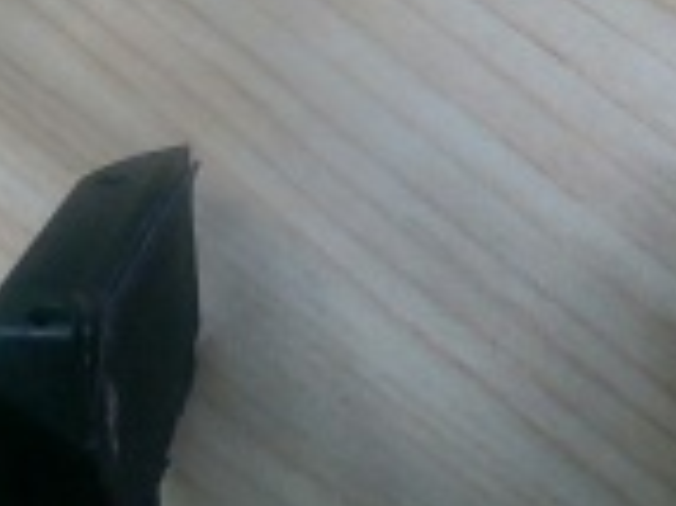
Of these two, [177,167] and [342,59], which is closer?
[177,167]

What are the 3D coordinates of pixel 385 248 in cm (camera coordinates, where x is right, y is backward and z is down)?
(0.5, -11.5, -0.1)

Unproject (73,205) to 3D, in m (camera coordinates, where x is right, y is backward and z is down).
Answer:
(-0.022, -0.084, -0.004)

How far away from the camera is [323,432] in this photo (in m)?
0.10

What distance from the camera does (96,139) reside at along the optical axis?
0.12m

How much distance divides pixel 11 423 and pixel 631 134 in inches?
3.18

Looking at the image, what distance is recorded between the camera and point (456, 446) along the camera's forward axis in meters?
0.10

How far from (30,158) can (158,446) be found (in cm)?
5.2

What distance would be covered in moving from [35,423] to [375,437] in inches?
1.75

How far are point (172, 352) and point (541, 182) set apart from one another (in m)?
0.05

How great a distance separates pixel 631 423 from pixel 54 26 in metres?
0.08

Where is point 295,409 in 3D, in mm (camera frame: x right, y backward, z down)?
(-4, -107, 16)

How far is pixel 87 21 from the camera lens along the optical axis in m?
0.13

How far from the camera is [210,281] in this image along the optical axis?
0.11 metres

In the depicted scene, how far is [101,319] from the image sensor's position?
0.07m

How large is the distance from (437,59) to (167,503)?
0.200 feet

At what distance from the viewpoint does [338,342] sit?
0.11 meters

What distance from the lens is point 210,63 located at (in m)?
0.13

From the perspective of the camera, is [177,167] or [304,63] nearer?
[177,167]

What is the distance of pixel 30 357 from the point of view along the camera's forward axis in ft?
0.22
